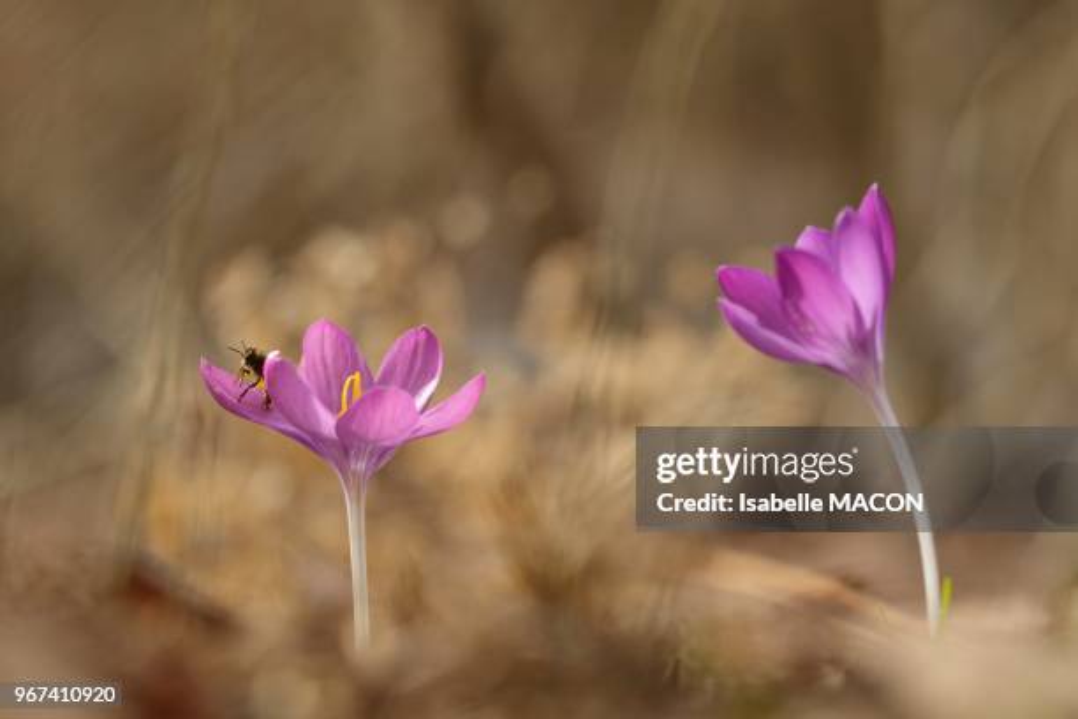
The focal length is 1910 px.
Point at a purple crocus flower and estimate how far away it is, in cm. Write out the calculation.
Location: (834, 326)
Opposite edges: (802, 235), (936, 630)
Span in pixels = sqrt((936 - 802)^2 + (630 - 235)^2) = 417 px
Actual span ≈ 6.2 cm
Distance = focal length * actual span / span in pixels = 1910 * 6.2 / 417 = 28.4 cm
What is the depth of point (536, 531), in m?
0.255
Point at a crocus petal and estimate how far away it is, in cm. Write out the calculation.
Location: (862, 265)
Opposite edges: (846, 210), (874, 325)
Span in pixels = sqrt((874 - 846)^2 + (325 - 210)^2) = 118 px
Actual span ≈ 1.8 cm
Distance = focal length * actual span / span in pixels = 1910 * 1.8 / 118 = 29.1 cm
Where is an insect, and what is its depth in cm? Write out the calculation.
Location: (252, 370)
Opposite edges: (242, 340), (266, 407)
Span in pixels = sqrt((266 - 242)^2 + (407 - 340)^2) = 71 px
Actual span ≈ 1.2 cm
Distance = focal length * actual span / span in pixels = 1910 * 1.2 / 71 = 32.3 cm
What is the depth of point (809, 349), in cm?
28.5
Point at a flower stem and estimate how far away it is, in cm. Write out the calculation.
Location: (913, 489)
Opposite edges: (881, 385), (937, 630)
Span in pixels = sqrt((937 - 881)^2 + (630 - 385)^2) = 251 px
Actual span ≈ 3.7 cm
Distance = focal length * actual span / span in pixels = 1910 * 3.7 / 251 = 28.2 cm
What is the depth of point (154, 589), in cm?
25.8
